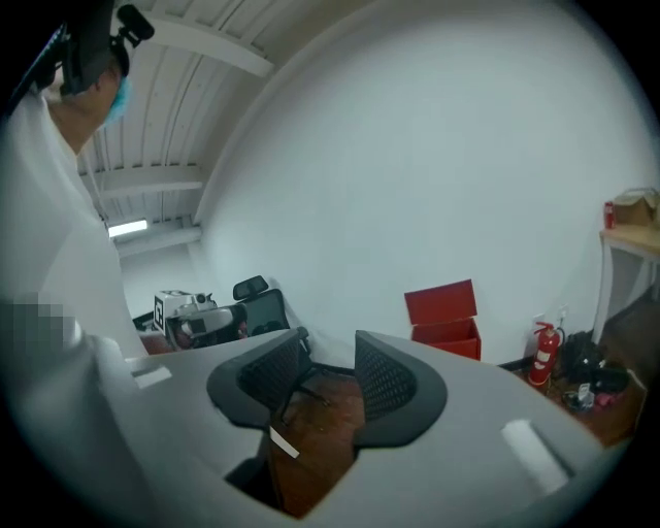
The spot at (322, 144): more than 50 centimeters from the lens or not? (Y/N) Y
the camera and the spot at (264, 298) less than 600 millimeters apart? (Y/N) N
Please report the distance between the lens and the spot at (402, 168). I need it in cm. Estimated at 57.0 centimeters.
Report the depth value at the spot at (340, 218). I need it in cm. Around 76.7 centimeters.
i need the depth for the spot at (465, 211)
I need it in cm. About 48.1 centimeters from the camera.
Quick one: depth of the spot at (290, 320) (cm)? It's 112.8 centimeters away.
